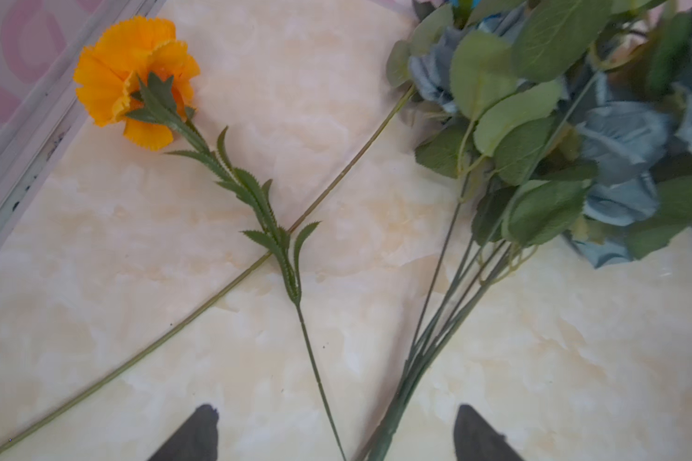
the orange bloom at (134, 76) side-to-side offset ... left 0.107 meters
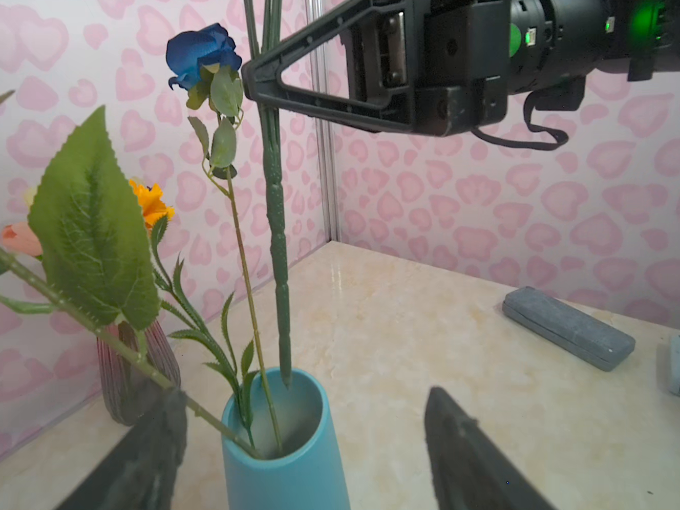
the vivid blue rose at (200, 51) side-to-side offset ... left 0.085 meters
